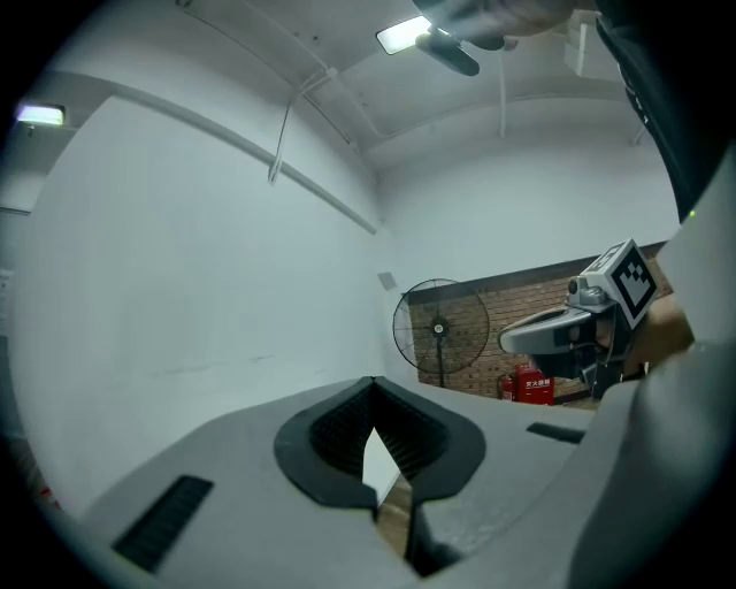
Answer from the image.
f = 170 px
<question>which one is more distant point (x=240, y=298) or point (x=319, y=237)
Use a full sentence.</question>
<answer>Between point (x=240, y=298) and point (x=319, y=237), the more distant from the lens is point (x=319, y=237).</answer>
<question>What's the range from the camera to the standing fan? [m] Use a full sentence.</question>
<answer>Looking through the camera, the standing fan is about 1.29m away.</answer>
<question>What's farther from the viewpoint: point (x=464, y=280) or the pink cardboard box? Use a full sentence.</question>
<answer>The camera can't see the pink cardboard box from here.</answer>
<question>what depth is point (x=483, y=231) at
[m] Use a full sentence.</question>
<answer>The depth at point (x=483, y=231) is 1.49m.</answer>
